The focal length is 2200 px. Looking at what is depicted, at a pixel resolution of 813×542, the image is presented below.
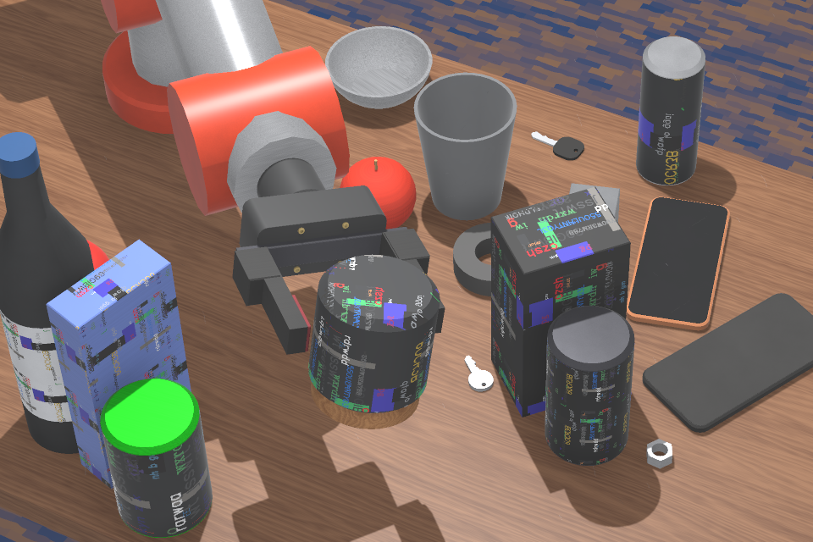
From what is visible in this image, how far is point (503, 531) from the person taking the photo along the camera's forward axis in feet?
5.528

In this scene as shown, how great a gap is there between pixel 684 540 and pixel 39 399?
0.509m

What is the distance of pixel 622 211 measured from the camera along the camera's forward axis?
6.292ft

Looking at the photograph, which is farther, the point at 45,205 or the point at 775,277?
the point at 775,277

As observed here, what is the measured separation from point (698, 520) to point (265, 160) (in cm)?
43.1

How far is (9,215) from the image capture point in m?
1.594

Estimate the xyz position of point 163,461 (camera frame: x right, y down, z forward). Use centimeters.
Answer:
(-17.9, 14.1, 162.1)

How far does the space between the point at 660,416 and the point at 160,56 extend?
565mm

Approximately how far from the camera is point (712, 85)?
10.276ft

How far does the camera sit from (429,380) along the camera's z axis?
179.1cm

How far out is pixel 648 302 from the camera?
1.832m

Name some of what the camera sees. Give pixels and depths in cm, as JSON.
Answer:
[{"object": "bowl", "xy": [378, 66], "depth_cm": 205.0}]

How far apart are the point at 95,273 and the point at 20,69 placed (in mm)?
506

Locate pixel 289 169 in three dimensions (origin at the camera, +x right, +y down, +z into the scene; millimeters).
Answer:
(-87, -75, 1634)

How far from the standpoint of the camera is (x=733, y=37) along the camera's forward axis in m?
3.202

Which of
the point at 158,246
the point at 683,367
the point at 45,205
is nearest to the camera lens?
the point at 45,205

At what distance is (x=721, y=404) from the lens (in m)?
1.754

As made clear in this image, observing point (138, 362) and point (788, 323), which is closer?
point (138, 362)
